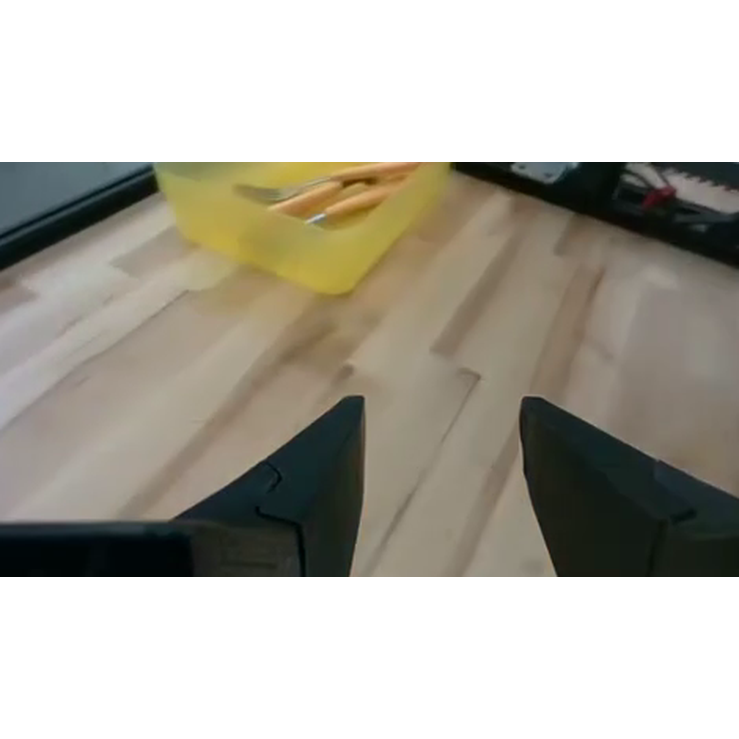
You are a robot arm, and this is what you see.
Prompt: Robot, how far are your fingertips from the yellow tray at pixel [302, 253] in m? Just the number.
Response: 0.302

